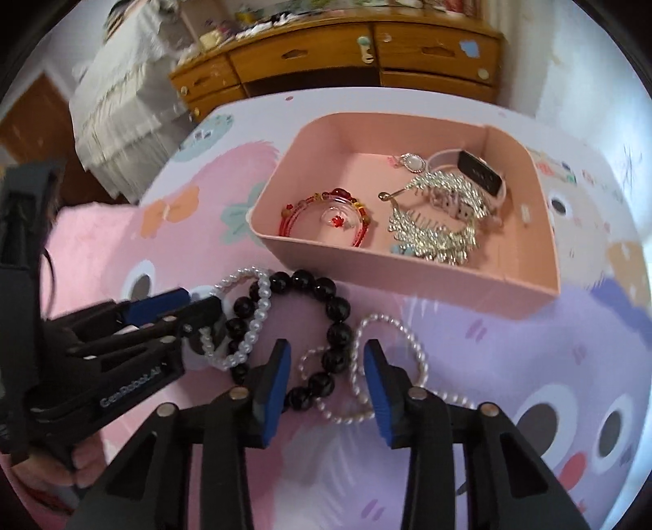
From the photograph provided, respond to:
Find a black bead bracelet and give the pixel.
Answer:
[338, 334]

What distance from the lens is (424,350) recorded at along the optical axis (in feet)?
0.44

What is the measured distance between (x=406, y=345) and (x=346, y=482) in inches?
3.62

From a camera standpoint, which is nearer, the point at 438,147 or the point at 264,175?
the point at 438,147

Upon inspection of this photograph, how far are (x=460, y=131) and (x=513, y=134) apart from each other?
0.410 feet

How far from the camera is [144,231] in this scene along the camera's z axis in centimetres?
24.5

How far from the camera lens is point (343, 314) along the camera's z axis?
142mm

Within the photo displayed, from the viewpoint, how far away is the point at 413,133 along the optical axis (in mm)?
165

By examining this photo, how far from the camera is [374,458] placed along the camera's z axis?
0.12 m

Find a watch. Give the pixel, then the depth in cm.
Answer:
(479, 175), 15.4 cm

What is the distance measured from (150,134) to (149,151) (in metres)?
0.17

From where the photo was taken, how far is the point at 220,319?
169 millimetres

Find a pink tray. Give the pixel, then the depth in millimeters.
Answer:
[407, 281], 129 millimeters

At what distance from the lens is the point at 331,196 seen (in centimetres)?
17.7

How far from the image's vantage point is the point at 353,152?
203 mm

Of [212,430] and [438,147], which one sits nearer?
[212,430]

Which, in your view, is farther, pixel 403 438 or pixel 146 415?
pixel 146 415

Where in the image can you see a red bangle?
(321, 220)

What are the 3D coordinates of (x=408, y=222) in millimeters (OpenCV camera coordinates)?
(50, -35, 144)

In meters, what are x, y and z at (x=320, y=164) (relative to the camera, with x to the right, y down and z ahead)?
(-0.005, -0.095, 0.189)

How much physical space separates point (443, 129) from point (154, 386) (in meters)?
0.24
